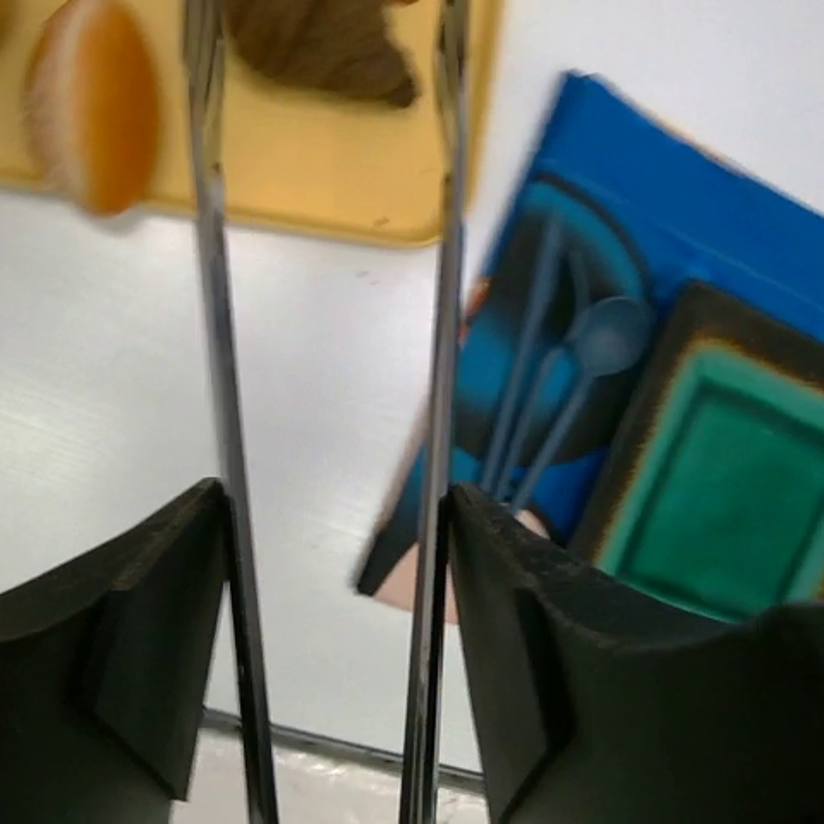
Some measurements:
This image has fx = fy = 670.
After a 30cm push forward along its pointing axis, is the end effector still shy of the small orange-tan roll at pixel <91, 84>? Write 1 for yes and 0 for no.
0
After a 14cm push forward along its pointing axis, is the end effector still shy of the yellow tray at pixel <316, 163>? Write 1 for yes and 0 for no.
1
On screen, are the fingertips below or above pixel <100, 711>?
Above
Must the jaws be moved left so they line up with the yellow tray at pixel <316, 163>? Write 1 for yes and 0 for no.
1
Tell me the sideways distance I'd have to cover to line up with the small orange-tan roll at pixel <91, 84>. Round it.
Left by 10cm
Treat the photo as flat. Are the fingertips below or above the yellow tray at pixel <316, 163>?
Below
